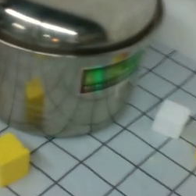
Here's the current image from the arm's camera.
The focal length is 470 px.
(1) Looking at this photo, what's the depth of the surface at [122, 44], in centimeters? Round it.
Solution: Estimated at 47 centimeters.
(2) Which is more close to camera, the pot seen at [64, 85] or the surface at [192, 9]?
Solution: The pot seen at [64, 85], by the look of it.
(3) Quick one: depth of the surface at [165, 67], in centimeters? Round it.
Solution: That's 67 centimeters.
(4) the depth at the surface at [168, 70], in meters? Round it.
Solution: Looks like 0.66 meters.
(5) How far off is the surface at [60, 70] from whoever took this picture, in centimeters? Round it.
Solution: Somewhere near 47 centimeters.
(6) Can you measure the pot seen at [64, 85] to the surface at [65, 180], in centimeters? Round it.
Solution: ~10 centimeters
